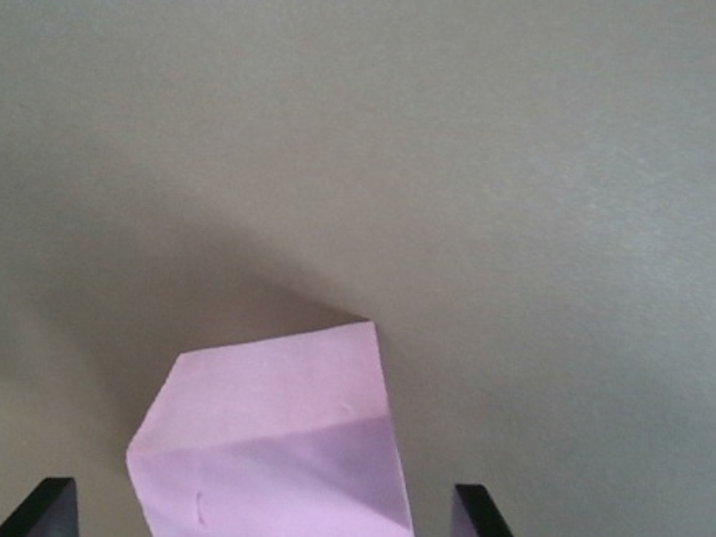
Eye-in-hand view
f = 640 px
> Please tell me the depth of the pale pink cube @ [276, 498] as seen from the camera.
Its depth is about 14.2 cm.
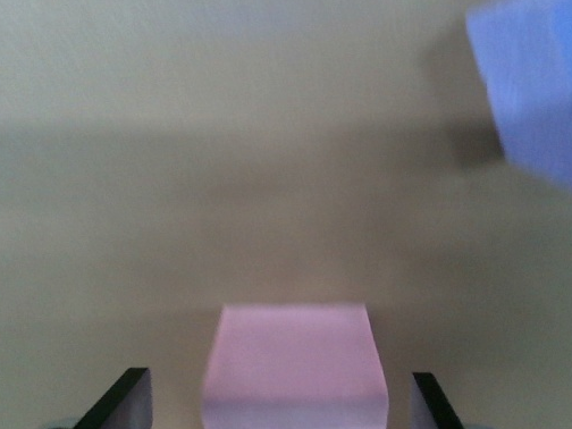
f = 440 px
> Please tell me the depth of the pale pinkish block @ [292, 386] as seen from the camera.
Its depth is about 14.1 cm.
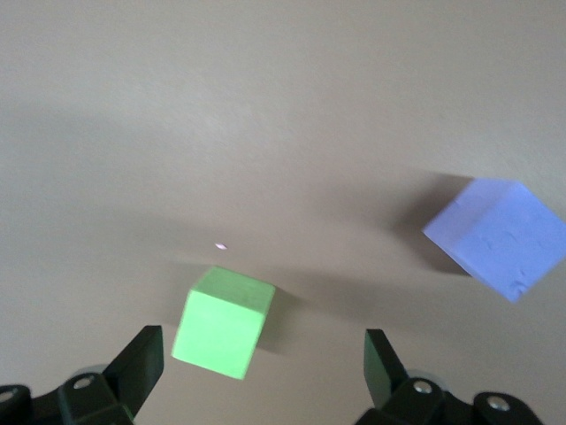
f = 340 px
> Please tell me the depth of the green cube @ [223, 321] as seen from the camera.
Its depth is about 25.5 cm.
